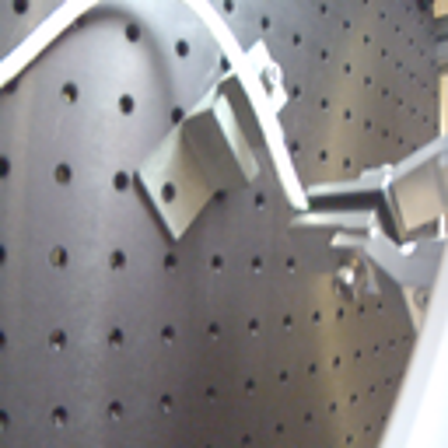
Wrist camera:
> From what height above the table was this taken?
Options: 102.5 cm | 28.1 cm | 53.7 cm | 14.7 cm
14.7 cm
